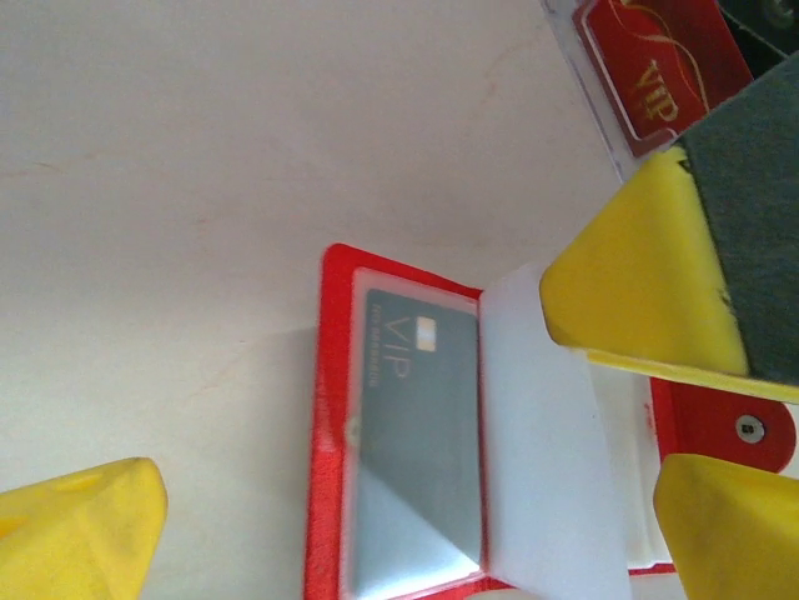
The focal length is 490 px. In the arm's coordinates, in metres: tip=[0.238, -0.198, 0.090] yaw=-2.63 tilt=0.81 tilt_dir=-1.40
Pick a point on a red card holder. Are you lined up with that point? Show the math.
Red card holder: pixel (327, 438)
Where the gripper would land if lowered straight down: (354, 473)
Error right in the picture ≈ -0.008 m
Error up in the picture ≈ 0.010 m
Picture right, in the arm's axes = (cos(yaw), sin(yaw)) = (cos(-2.63), sin(-2.63)) = (-0.872, -0.490)
Picture up, in the arm's axes = (-sin(yaw), cos(yaw)) = (0.490, -0.872)
Move = error right × picture right + error up × picture up = -0.008 × (-0.872, -0.490) + 0.010 × (0.490, -0.872) = (0.012, -0.005) m
New position = tip + move = (0.238, -0.198) + (0.012, -0.005) = (0.250, -0.203) m
Distance to move = √(0.012² + (-0.005)²) = 0.013 m
Lined up (within 0.02 m)? 0.013 < 0.02, so yes
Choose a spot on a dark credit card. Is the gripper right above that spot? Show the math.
Dark credit card: pixel (418, 438)
Where the gripper would land if lowered straight down: (354, 473)
Error right in the picture ≈ 0.022 m
Error up in the picture ≈ 0.010 m
Picture right, in the arm's axes = (cos(yaw), sin(yaw)) = (cos(-2.63), sin(-2.63)) = (-0.872, -0.490)
Picture up, in the arm's axes = (-sin(yaw), cos(yaw)) = (0.490, -0.872)
Move = error right × picture right + error up × picture up = 0.022 × (-0.872, -0.490) + 0.010 × (0.490, -0.872) = (-0.014, -0.019) m
New position = tip + move = (0.238, -0.198) + (-0.014, -0.019) = (0.224, -0.217) m
Distance to move = √((-0.014)² + (-0.019)²) = 0.024 m
Lined up (within 0.02 m)? 0.024 ≥ 0.02, so no
